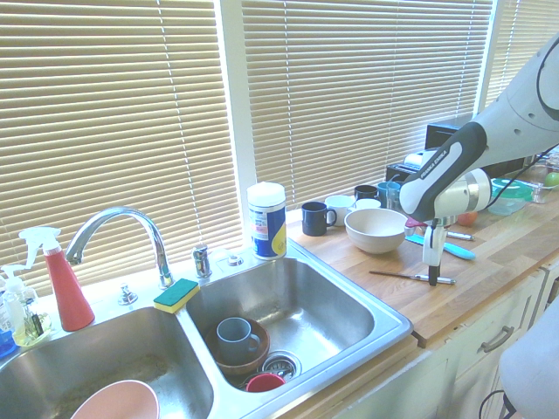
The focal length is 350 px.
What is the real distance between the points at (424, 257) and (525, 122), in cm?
38.1
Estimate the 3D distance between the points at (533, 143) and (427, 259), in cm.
35.4
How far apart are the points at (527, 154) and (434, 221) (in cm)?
29.2
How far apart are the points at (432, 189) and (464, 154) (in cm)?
9.6
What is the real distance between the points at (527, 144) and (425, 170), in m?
0.169
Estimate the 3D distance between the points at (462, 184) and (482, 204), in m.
0.062
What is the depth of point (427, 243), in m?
0.771
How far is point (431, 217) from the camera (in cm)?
69.1
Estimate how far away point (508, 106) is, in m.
0.492
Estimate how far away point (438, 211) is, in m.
0.679
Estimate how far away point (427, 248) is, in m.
0.773
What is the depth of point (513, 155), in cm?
52.5
